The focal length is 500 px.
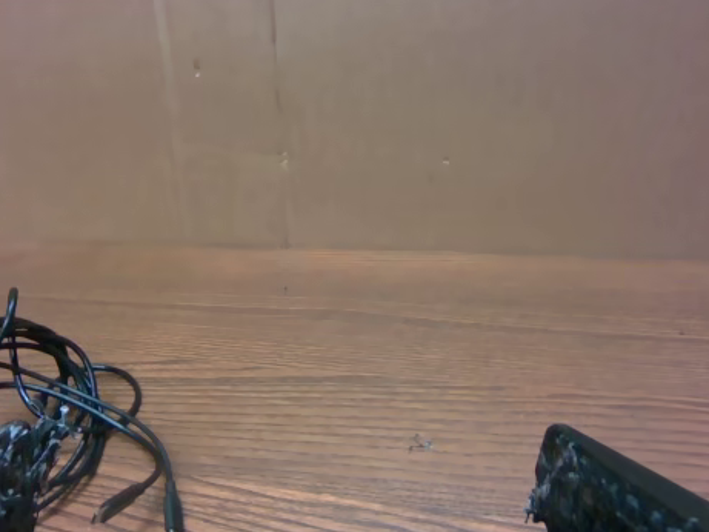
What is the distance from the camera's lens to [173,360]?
1.401 feet

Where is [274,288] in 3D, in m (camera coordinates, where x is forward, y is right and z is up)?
(0.550, -0.090, -0.025)

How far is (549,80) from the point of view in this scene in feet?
1.756

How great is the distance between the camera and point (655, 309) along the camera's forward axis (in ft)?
1.640

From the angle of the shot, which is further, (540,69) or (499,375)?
(540,69)

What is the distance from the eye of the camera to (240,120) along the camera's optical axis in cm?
58.7

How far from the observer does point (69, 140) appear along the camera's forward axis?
0.622 m

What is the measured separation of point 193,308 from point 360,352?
190 mm

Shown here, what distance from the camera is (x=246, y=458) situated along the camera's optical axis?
0.329 m

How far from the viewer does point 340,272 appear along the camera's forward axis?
0.581 m

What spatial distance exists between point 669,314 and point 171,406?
45.2 cm

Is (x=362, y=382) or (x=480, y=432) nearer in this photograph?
(x=480, y=432)

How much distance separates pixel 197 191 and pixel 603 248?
1.617 feet

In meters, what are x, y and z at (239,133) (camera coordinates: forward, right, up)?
(0.593, -0.141, 0.162)

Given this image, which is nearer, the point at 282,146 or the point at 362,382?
the point at 362,382

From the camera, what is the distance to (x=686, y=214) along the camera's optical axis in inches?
22.73

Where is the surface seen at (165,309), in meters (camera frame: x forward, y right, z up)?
(0.509, -0.201, -0.046)

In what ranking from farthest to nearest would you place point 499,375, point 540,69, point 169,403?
point 540,69 > point 499,375 > point 169,403

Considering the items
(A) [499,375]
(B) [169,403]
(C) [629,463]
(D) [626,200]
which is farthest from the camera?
(D) [626,200]

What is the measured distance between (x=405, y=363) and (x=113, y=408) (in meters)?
0.233

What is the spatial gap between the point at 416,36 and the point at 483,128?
122mm

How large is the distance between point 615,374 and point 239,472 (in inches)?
11.72

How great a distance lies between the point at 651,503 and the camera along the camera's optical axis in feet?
0.233
